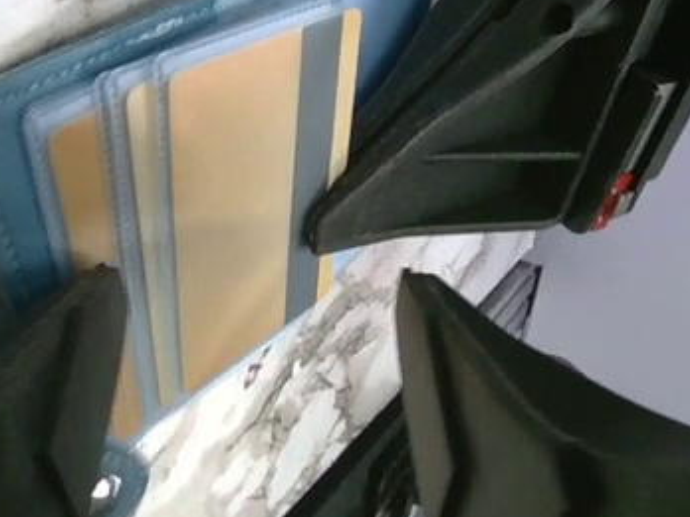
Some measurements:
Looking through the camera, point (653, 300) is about 74cm away.
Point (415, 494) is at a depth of 48cm.
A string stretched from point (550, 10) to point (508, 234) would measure 43cm.
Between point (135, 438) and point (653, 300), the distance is 65cm.
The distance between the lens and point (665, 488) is 5cm.
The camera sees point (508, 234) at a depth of 61cm.
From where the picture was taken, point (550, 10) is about 19cm away.
